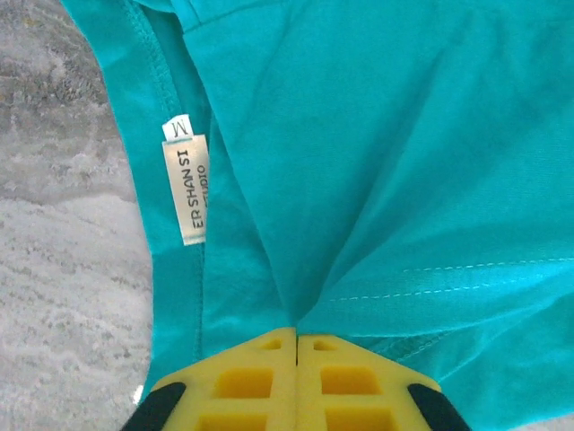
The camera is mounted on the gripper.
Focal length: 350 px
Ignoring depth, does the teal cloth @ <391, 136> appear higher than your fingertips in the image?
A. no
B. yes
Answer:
B.
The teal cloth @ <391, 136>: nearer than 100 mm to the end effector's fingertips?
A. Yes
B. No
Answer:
A.
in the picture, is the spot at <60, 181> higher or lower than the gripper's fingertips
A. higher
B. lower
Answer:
A.
